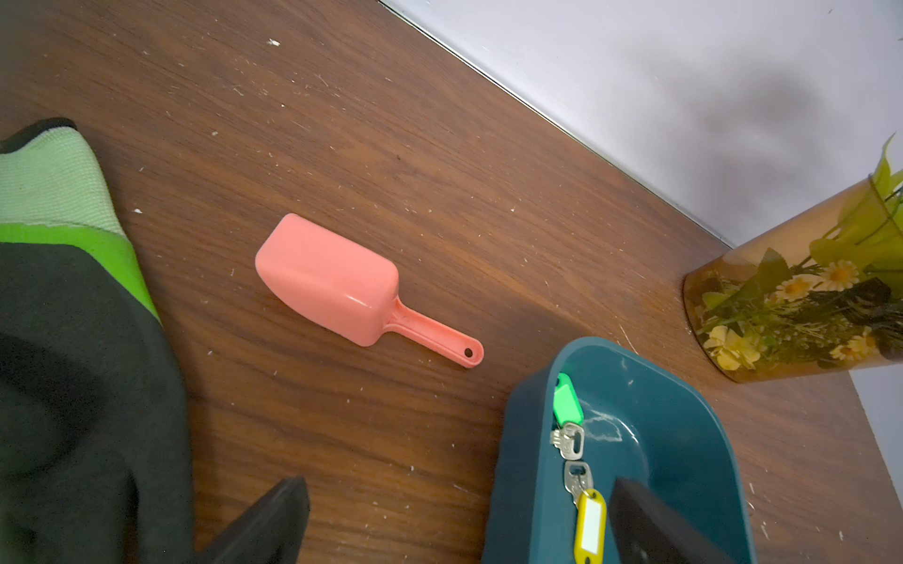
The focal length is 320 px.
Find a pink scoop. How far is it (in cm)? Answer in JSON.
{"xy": [334, 280], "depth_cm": 18.0}
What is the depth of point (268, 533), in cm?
7.4
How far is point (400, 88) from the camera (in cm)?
31.7
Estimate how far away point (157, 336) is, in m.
0.152
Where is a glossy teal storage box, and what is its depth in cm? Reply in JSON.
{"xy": [656, 439], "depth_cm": 25.4}
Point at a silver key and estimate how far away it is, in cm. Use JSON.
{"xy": [566, 435], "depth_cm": 23.8}
